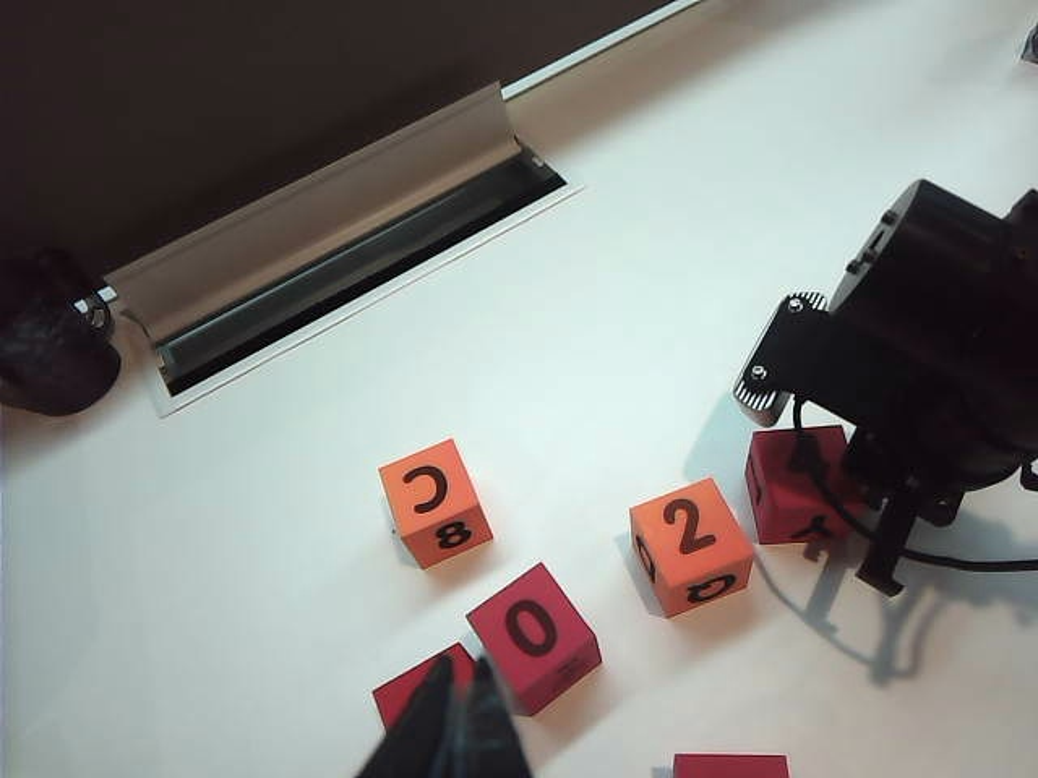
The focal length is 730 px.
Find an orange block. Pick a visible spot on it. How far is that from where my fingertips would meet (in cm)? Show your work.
Where the fingertips would meet: at (460, 686), depth ≈ 9.5 cm
Orange block: at (433, 503), depth ≈ 43.6 cm
Forward = object depth - fingertip depth = 43.6 - 9.5 = 34.1 cm
Right of the fingertips ≈ -4.9 cm
Down from the fingertips ≈ 2.9 cm
Total distance = √(forward² + right² + down²) = √(34.1² + (-4.9)² + 2.9²) = 34.6 cm
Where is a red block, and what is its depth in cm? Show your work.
Position in the image: (536, 636)
Opposite edges: (501, 592), (568, 687)
Size in the image = √((568 - 501)² + (687 - 592)²) = 116 px
Actual size ≈ 6.4 cm
Depth = focal length · actual size / size in the image = 730 · 6.4 / 116 = 40.3 cm
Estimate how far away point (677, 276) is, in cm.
57.6
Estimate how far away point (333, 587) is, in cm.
47.0
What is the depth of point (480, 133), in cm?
68.5
